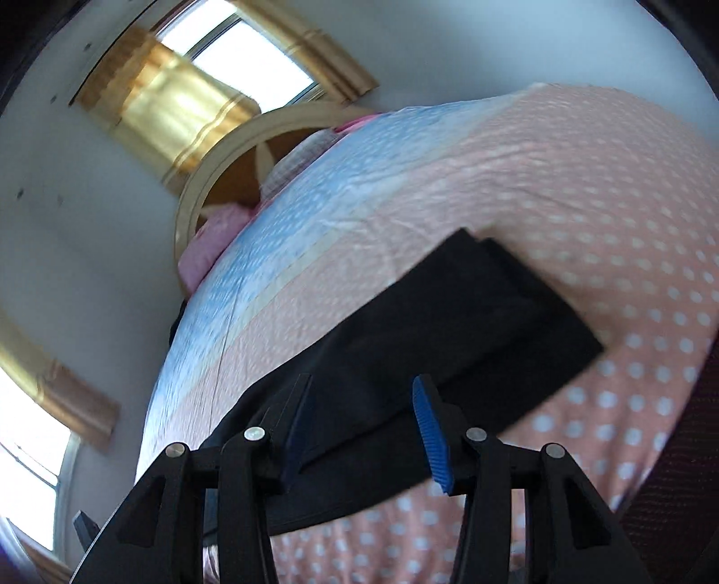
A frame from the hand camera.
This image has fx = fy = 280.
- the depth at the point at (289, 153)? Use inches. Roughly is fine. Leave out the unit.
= 56
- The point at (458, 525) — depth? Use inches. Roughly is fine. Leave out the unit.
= 4
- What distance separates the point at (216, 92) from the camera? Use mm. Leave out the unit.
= 1202
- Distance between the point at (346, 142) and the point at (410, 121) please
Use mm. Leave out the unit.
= 480
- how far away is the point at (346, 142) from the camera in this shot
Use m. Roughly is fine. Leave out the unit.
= 1.05
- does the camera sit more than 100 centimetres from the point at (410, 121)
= No
